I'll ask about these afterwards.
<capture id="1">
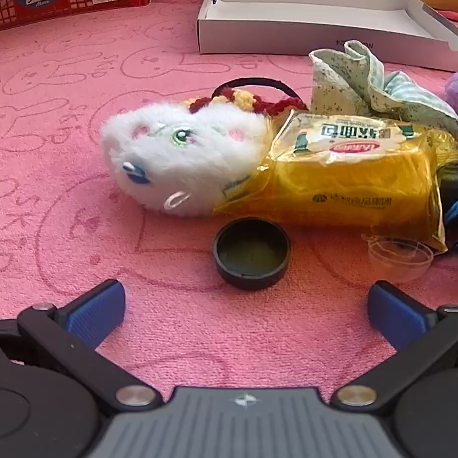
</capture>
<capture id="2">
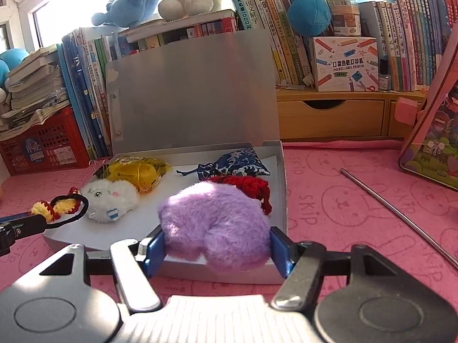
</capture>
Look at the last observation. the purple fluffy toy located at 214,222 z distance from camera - 12.8 cm
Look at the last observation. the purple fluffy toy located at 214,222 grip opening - 5.8 cm
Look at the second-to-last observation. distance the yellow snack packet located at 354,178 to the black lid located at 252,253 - 5.5 cm
